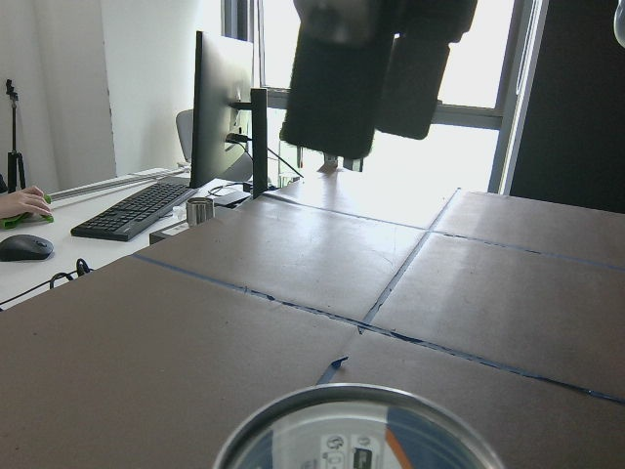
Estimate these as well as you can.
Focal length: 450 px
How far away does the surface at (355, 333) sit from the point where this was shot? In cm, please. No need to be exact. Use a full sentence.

The estimated depth of the surface at (355, 333) from the camera is 56 centimetres.

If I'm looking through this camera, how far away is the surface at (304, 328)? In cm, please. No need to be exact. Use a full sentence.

The estimated depth of the surface at (304, 328) from the camera is 56 centimetres.

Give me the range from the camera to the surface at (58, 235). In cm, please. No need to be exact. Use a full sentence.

Judging by eye, the surface at (58, 235) is 103 centimetres from the camera.

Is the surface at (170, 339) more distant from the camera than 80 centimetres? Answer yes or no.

No.

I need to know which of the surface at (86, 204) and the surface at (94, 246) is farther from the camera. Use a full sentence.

In terms of distance to the camera, between the surface at (86, 204) and the surface at (94, 246) the larger belongs to the surface at (86, 204).

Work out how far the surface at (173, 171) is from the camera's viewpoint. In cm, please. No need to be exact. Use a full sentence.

Relative to the camera, the surface at (173, 171) sits at a depth of 161 centimetres.

